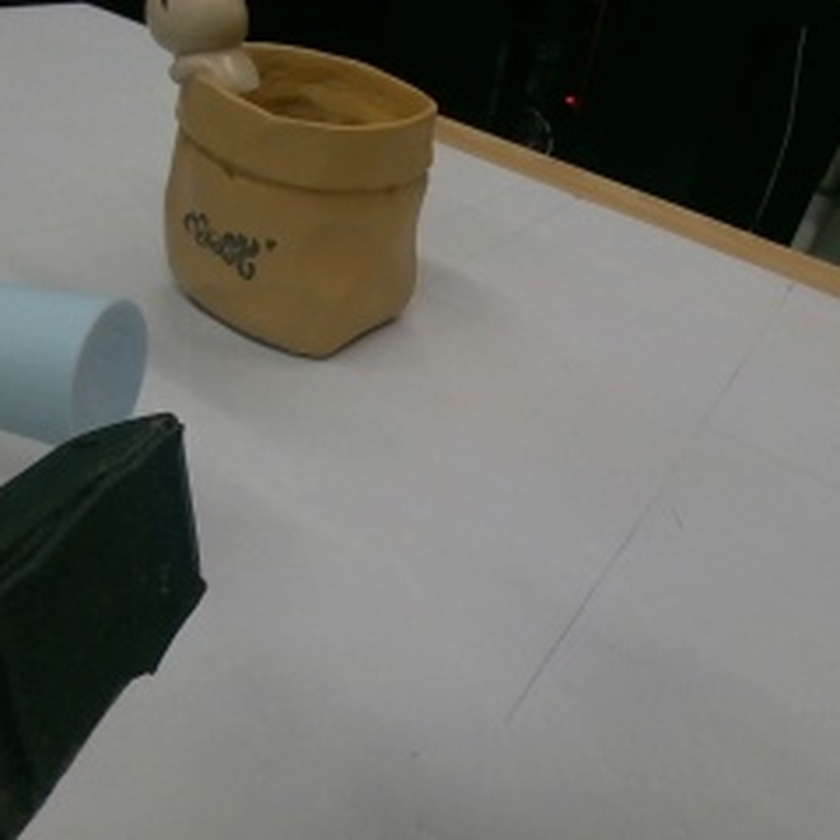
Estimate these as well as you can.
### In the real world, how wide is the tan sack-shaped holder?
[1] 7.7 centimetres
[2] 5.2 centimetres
1

